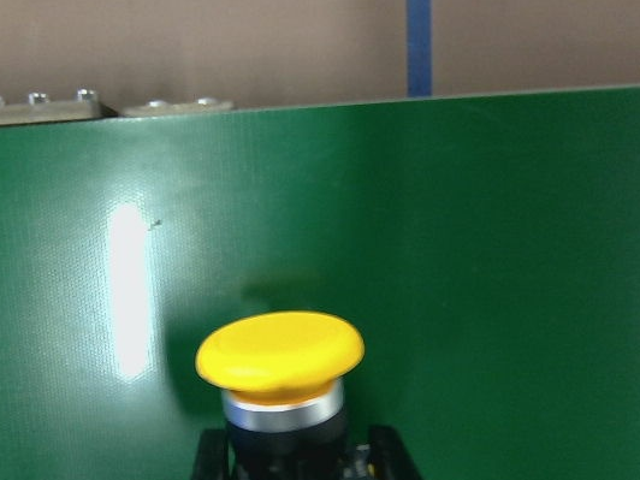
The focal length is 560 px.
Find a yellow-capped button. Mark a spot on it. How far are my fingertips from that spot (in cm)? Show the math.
Where the fingertips would meet: at (306, 459), depth ~ 16.0 cm
Yellow-capped button: at (279, 356), depth ~ 13.2 cm
Ahead = object depth - fingertip depth = 13.2 - 16.0 = -2.8 cm
Right of the fingertips ~ -0.8 cm
Down from the fingertips ~ -3.5 cm
Distance = sqrt(ahead**2 + right**2 + down**2) = sqrt((-2.8)**2 + (-0.8)**2 + (-3.5)**2) = 4.6 cm
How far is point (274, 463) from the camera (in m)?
0.13
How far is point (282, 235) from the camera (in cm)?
16.9
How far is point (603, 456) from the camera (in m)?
0.18
